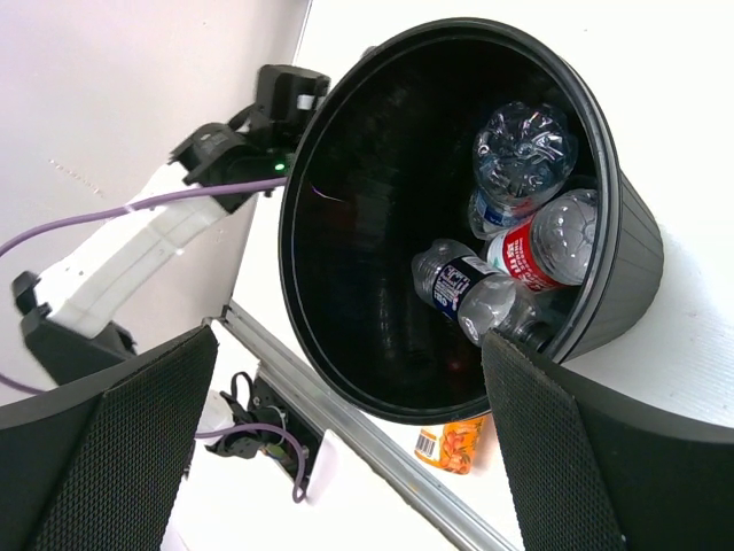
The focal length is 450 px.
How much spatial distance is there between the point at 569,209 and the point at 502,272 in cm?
8.4

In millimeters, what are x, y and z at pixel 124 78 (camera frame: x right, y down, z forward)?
(-384, -322, 702)

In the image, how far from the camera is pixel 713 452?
0.163 ft

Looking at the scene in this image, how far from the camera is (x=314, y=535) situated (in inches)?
27.38

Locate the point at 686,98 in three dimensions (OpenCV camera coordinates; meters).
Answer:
(0.285, -0.164, 0.396)

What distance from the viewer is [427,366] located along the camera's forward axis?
35.1 centimetres

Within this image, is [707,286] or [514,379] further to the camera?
[707,286]

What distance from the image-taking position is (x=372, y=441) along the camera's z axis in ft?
2.079

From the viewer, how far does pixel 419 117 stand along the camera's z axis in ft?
1.139

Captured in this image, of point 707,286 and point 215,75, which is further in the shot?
point 215,75

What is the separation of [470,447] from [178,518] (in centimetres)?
83.6

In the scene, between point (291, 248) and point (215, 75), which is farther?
point (215, 75)

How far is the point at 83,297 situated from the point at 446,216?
34.9 centimetres

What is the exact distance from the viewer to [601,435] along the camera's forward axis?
7.3 cm

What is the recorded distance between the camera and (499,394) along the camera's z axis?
130 millimetres

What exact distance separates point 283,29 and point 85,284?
0.658 meters

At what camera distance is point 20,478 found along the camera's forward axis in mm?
66

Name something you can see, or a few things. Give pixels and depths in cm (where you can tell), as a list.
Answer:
- bin [344,138]: 34.4 cm
- clear bottle [522,149]
